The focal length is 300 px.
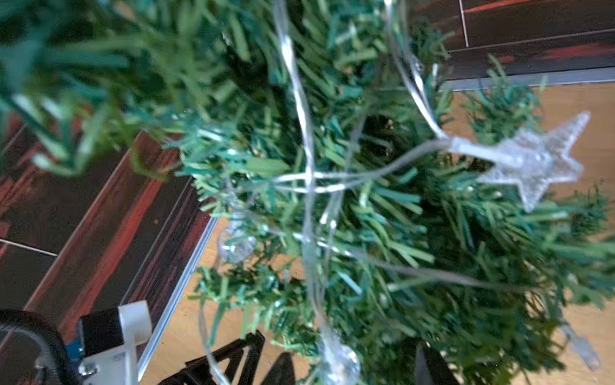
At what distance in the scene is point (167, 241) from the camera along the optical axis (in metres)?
0.619

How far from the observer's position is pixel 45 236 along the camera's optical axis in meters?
0.491

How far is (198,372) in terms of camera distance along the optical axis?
25.6 cm

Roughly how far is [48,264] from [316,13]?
57.8 cm

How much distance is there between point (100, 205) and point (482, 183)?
0.585m

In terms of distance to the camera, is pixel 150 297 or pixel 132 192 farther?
pixel 150 297

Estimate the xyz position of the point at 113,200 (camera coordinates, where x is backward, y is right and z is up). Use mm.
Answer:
(-547, -316, -12)

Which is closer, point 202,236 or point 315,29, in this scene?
point 315,29

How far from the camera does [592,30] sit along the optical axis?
0.994 feet

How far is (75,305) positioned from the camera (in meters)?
0.524

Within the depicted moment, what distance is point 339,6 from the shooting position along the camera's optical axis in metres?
0.079

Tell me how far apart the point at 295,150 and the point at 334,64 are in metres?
0.028

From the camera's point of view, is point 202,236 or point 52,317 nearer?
point 52,317

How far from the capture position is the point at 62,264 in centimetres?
50.8

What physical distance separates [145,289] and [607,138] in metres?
0.739

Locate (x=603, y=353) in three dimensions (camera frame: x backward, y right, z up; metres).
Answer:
(-0.218, 0.256, -0.130)

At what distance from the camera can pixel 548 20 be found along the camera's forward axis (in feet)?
1.042

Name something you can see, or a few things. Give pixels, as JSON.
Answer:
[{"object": "star-lit tree", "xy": [402, 246]}, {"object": "star strand", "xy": [312, 173]}]
